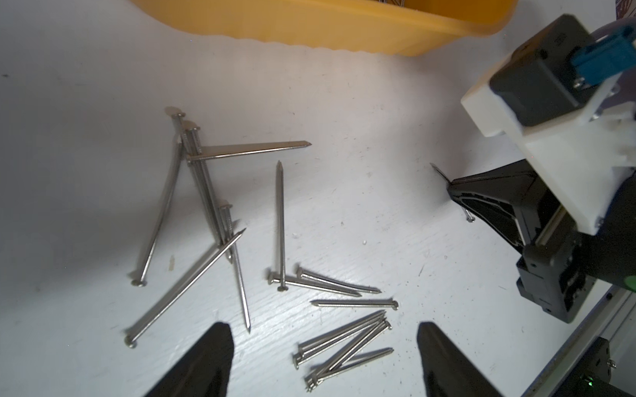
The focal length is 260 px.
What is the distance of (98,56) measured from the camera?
0.123 meters

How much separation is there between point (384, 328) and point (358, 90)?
0.172m

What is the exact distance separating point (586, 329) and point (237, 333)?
1.720 feet

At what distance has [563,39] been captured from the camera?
0.100 m

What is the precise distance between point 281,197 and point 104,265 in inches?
3.63

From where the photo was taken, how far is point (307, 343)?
178 millimetres

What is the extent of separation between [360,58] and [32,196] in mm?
194

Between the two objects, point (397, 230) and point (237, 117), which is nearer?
point (237, 117)

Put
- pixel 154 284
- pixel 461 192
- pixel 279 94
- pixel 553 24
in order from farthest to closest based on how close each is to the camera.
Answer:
pixel 461 192
pixel 279 94
pixel 154 284
pixel 553 24

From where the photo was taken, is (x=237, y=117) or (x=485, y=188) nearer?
(x=237, y=117)

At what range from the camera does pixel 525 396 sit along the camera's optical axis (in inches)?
12.18

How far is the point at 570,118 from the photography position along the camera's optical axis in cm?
10.3

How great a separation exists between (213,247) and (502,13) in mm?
220

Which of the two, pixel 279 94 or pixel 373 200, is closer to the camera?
pixel 279 94

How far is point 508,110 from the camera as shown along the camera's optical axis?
11.7cm

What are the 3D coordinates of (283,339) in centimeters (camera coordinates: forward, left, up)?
(17.0, 2.2, -8.5)

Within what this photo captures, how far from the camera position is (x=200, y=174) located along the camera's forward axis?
14.3 centimetres

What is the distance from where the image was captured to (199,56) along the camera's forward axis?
0.460ft

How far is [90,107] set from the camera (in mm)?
123

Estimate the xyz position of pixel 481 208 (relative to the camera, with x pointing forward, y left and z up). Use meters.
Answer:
(0.193, -0.127, -0.007)

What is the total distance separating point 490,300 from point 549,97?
9.11 inches

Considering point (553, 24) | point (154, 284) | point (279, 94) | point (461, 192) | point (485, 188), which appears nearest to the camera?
point (553, 24)

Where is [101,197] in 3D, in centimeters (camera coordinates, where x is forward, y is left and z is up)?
(12.7, 10.3, 0.1)
